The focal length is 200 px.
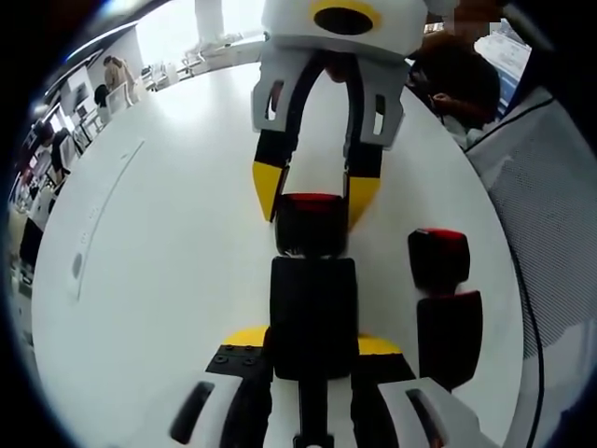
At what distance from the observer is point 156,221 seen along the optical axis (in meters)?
0.152

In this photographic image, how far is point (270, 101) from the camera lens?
101mm

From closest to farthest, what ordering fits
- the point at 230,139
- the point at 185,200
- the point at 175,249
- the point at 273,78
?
the point at 273,78 → the point at 175,249 → the point at 185,200 → the point at 230,139

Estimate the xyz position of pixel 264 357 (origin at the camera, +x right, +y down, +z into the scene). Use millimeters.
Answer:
(-19, 53, 76)

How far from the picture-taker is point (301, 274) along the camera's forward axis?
0.372ft

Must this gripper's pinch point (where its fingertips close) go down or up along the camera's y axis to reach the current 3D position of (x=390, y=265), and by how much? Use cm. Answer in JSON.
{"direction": "up", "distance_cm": 3.8}

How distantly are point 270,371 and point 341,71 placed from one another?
0.627 feet

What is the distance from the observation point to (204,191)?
169 millimetres

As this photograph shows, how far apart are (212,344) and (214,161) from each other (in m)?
0.180

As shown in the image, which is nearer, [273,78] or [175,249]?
[273,78]

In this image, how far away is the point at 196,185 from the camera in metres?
0.172

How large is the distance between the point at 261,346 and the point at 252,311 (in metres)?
0.044

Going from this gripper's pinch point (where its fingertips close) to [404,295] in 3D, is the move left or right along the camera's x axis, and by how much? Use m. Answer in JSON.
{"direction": "right", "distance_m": 0.069}

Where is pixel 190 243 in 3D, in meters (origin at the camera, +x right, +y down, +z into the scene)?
(-0.098, 0.004, 0.145)

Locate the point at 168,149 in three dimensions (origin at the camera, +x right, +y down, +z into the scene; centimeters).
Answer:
(-19.4, -12.4, 20.3)

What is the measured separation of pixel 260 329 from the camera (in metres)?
0.101

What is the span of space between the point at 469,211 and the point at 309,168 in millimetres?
193

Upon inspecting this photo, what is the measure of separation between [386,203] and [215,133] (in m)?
0.226

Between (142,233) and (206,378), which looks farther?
(142,233)

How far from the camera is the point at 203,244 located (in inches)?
5.71

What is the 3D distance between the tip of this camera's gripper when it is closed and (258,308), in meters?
0.040

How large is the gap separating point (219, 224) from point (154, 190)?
0.364 ft

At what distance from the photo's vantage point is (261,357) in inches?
2.97

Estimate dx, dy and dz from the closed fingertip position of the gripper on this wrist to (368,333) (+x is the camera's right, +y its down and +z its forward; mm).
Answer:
(38, 7, 5)

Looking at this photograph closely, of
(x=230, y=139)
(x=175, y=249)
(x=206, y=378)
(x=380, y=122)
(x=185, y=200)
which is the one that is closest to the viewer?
(x=206, y=378)

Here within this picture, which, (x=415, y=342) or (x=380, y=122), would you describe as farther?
(x=380, y=122)

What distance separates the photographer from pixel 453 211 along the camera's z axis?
0.561ft
